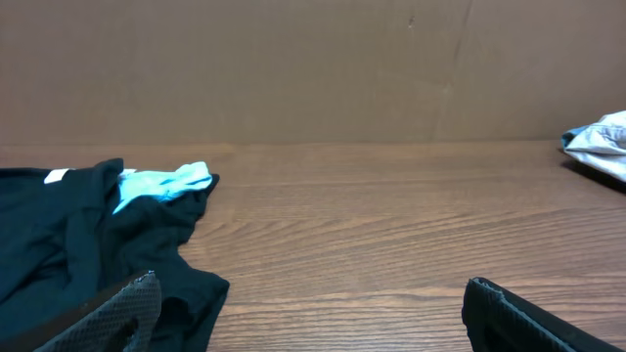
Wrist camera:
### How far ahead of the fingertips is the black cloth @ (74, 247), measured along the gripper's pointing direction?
15.1 cm

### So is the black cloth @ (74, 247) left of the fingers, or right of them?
left

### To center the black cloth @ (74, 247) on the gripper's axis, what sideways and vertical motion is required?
left by 21.2 cm, down by 10.7 cm

